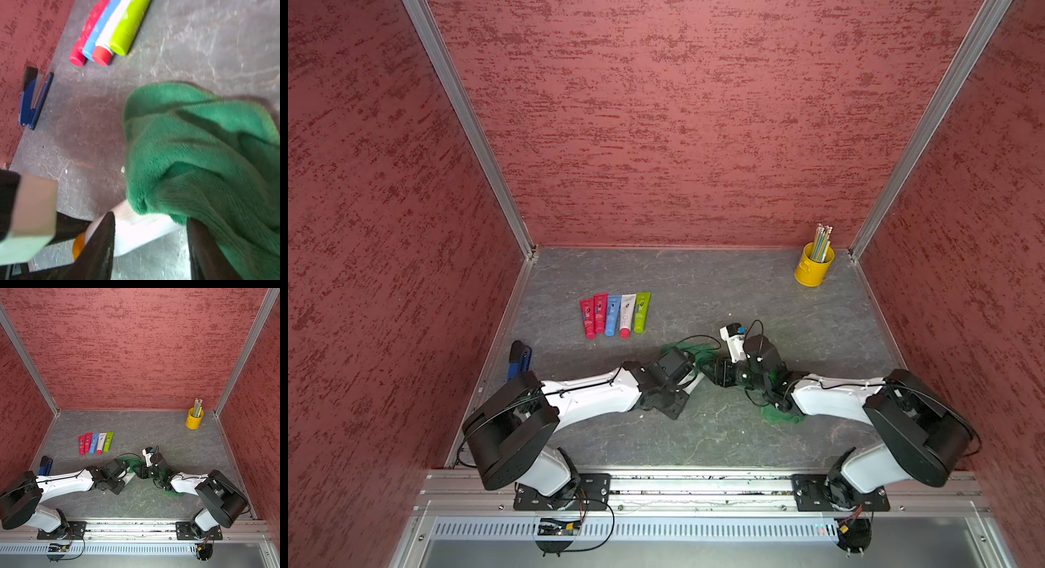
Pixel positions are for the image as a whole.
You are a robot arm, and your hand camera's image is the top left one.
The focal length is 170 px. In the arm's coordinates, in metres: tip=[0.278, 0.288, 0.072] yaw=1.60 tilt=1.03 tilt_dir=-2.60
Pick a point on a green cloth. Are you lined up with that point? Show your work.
Green cloth: at (212, 161)
Where the gripper would land if lowered straight down: (161, 221)
Error right in the image ≈ 0.029 m
Error up in the image ≈ 0.033 m
Image right, in the arm's axes = (cos(yaw), sin(yaw)) = (cos(1.60), sin(1.60)) = (-0.029, 1.000)
Image up, in the arm's axes = (-sin(yaw), cos(yaw)) = (-1.000, -0.029)
Move = error right · image right + error up · image up = 0.029 · (-0.029, 1.000) + 0.033 · (-1.000, -0.029) = (-0.034, 0.028) m
New position = tip + move = (0.278, 0.288) + (-0.034, 0.028) = (0.244, 0.316) m
Length of the move = √((-0.034)² + 0.028²) = 0.044 m
Lined up (within 0.02 m)? 0.044 ≥ 0.02, so no
